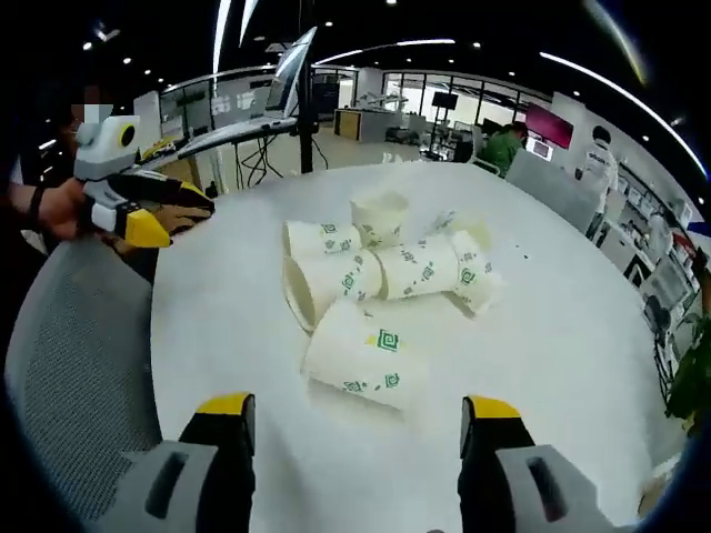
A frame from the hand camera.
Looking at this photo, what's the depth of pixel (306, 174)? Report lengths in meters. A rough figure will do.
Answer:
0.56
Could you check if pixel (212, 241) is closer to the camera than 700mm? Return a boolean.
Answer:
True
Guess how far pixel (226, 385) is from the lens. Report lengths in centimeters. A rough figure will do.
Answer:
18
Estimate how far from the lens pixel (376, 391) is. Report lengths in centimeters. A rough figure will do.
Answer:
16
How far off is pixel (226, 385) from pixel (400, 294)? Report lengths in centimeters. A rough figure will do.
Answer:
20
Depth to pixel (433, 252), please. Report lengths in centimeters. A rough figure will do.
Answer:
24
